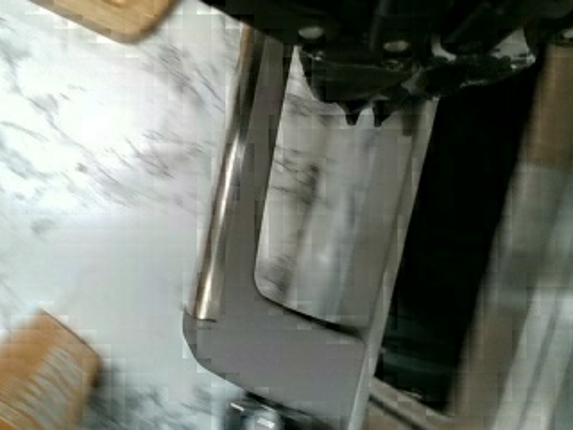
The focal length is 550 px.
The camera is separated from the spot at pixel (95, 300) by 35.3 centimetres.
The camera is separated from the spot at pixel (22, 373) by 24.5 centimetres.
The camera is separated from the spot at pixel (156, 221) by 36.0 centimetres.
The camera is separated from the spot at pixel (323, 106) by 38.3 centimetres.
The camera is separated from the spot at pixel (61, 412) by 24.7 centimetres.
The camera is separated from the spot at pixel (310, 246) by 38.2 centimetres.
